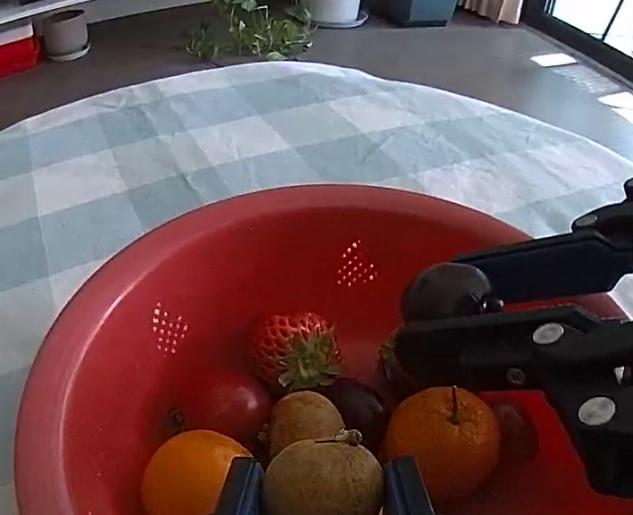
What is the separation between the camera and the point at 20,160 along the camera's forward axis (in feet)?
1.08

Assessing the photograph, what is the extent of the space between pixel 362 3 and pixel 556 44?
2.993 ft

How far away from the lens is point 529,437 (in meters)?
0.18

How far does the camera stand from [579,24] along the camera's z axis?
2347 millimetres

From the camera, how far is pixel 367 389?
0.634 ft

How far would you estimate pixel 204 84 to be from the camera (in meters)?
0.42

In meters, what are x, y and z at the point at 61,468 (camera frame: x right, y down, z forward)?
(-0.064, 0.051, 0.120)

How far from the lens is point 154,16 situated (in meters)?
2.02

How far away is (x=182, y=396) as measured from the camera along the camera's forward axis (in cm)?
17.9

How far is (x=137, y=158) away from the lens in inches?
13.06

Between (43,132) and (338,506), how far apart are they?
1.163 feet

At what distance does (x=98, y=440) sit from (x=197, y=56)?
1.74 meters

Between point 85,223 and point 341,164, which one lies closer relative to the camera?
point 85,223

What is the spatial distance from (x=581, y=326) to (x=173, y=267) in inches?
5.22

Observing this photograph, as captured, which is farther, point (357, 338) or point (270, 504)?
point (357, 338)

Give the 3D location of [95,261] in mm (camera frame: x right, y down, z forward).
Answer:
(-109, 0, 259)

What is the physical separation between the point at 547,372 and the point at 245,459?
6.7cm

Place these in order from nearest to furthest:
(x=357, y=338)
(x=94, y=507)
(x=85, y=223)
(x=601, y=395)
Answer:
(x=601, y=395)
(x=94, y=507)
(x=357, y=338)
(x=85, y=223)

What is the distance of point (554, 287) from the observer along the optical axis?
0.15 meters

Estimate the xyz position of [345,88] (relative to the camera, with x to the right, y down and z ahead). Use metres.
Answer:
(0.023, -0.134, 0.425)

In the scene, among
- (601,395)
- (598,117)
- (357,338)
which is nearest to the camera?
(601,395)

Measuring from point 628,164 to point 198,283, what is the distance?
35.9cm

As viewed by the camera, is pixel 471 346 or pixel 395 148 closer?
pixel 471 346
